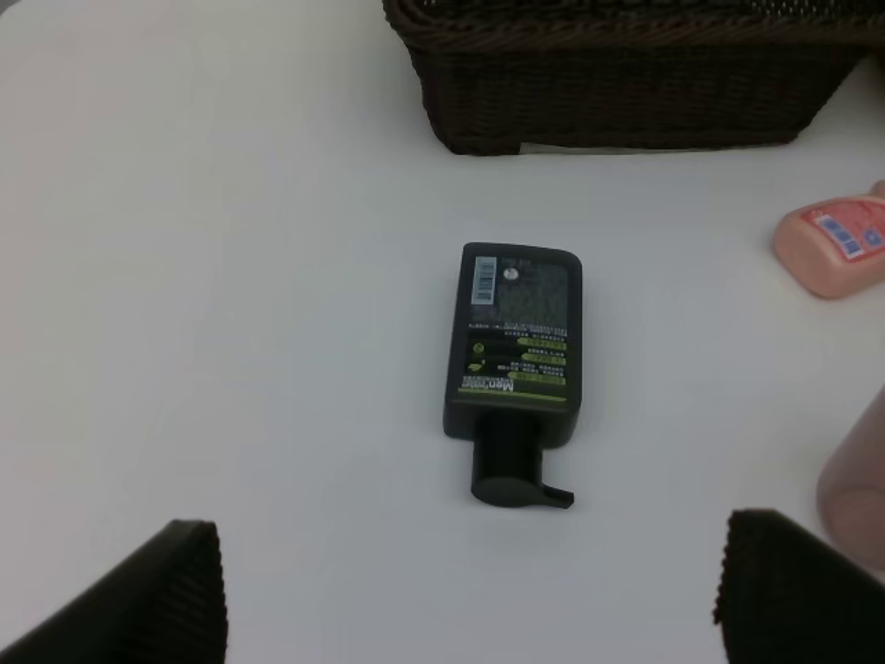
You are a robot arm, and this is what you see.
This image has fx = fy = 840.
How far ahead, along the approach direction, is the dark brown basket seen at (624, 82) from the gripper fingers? 38.7 centimeters
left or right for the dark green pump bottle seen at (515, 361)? right
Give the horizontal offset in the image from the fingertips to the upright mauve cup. right 17.0 centimeters
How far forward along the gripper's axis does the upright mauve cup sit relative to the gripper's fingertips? 20.3 centimeters
